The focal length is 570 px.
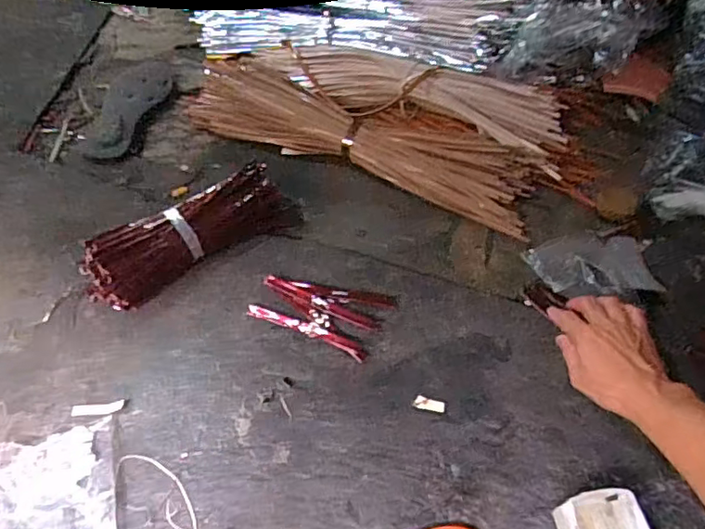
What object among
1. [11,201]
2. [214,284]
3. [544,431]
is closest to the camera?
[544,431]

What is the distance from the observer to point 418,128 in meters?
0.872

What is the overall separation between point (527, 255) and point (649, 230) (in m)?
0.194

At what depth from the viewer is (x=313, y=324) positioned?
667mm

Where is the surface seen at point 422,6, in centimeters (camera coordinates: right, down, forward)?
(12.3, -45.1, 99.9)

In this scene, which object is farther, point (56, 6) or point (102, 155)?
point (56, 6)

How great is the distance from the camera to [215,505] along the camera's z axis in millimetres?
563

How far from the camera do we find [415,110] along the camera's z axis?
861mm

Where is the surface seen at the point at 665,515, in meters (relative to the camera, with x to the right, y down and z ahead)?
(0.310, 0.249, 0.565)

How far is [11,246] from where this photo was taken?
73.0cm

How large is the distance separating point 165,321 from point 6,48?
62.2 centimetres

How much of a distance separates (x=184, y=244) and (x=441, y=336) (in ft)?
1.079

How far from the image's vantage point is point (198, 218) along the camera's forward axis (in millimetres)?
707

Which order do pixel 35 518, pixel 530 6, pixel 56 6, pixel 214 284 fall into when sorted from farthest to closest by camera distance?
1. pixel 56 6
2. pixel 530 6
3. pixel 214 284
4. pixel 35 518

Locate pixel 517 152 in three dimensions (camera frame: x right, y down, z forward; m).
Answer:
(0.242, -0.164, 0.837)

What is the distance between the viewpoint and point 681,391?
494 millimetres

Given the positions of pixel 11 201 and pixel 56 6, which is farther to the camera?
pixel 56 6

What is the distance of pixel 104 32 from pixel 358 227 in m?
0.630

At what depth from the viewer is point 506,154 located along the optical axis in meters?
0.835

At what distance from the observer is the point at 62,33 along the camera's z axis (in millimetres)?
1002

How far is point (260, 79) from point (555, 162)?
46.6 cm

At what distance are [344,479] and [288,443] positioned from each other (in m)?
0.069

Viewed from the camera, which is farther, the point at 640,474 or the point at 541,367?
the point at 541,367
